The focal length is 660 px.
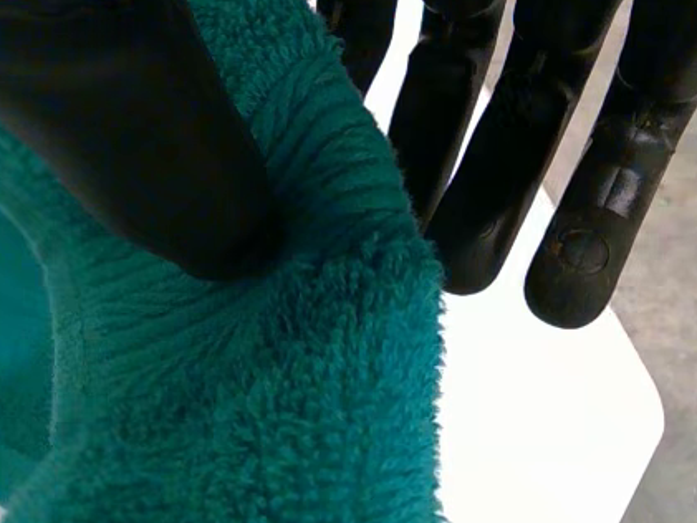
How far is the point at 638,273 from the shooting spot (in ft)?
2.31

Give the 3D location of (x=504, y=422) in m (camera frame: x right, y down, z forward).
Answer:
(0.124, 0.128, 0.508)

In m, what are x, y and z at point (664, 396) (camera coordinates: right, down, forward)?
(0.360, 0.153, 0.721)

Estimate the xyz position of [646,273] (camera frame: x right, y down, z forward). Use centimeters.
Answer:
(32.2, 1.4, 69.6)

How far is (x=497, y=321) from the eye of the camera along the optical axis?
22.05 inches

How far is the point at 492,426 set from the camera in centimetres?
49.7

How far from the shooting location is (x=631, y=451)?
2.049 feet

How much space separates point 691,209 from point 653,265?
0.235ft

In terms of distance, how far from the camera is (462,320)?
528mm

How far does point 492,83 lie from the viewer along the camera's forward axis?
0.74 m

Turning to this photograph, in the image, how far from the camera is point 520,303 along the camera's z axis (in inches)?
23.53

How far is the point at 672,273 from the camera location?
679 mm

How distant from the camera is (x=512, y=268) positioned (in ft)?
2.02
